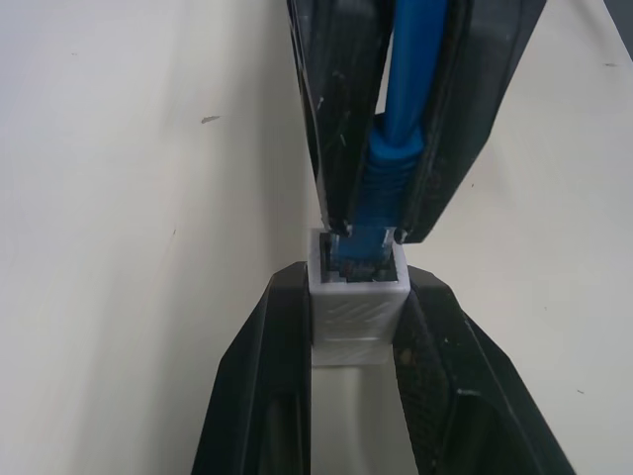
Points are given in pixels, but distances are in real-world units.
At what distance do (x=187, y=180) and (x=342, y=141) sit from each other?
90mm

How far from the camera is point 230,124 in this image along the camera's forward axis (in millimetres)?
147

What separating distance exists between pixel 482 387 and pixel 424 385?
0.035 ft

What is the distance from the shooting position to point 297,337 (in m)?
0.066

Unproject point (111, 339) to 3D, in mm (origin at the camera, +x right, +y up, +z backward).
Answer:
(-56, -27, -105)

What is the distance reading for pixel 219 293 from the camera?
11.2 centimetres

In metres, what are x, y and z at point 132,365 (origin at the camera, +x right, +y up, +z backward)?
(-0.049, -0.033, -0.102)

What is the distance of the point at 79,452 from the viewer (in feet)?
0.303

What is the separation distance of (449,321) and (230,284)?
65 mm

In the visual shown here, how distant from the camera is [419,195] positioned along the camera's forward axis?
61 mm

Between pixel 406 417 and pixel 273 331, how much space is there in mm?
33

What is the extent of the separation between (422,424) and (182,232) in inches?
3.47

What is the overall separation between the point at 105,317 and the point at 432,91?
0.101 m

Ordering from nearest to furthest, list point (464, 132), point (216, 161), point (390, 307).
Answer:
point (464, 132), point (390, 307), point (216, 161)

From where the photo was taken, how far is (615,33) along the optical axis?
175 mm

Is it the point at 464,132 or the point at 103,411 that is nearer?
the point at 464,132

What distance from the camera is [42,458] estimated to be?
0.091 meters

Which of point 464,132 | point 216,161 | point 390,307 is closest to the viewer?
point 464,132

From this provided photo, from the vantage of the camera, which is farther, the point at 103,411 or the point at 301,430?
the point at 103,411

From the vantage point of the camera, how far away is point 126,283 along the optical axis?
0.369 feet

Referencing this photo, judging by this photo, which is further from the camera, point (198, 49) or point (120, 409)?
point (198, 49)

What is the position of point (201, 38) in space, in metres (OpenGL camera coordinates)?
(-0.051, 0.089, -0.172)

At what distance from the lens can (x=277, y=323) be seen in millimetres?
69
